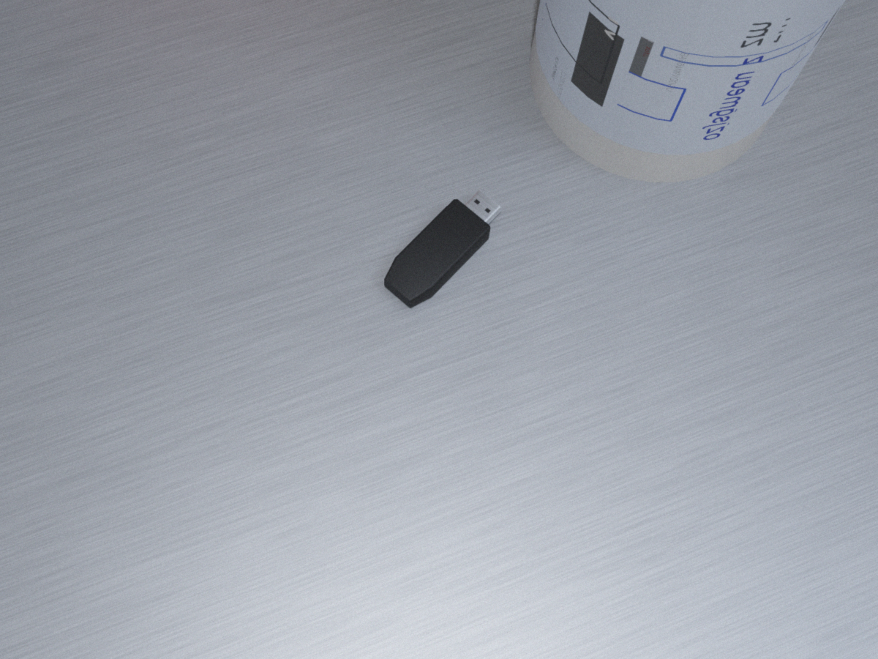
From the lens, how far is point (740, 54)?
220 mm

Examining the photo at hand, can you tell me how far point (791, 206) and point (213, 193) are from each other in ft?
0.50

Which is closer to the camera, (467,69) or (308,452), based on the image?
(308,452)

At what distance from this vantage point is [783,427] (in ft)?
0.83

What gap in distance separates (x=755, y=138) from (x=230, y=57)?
144mm

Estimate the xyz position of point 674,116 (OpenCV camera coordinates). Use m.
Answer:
(0.056, -0.050, 0.244)

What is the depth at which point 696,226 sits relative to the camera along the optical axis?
0.27 metres

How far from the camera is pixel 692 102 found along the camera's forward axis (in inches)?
9.37

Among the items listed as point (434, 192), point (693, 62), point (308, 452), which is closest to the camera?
point (693, 62)

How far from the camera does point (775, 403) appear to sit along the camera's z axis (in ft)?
0.84

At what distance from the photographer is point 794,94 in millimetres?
286

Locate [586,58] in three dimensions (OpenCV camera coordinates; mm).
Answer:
(35, -64, 242)

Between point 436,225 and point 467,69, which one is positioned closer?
point 436,225

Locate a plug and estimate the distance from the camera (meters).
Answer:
(441, 249), 0.259 meters

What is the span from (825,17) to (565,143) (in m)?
0.08

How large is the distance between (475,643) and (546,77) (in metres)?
0.14

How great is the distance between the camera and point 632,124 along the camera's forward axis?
0.25 meters

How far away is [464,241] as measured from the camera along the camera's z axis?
0.851 ft
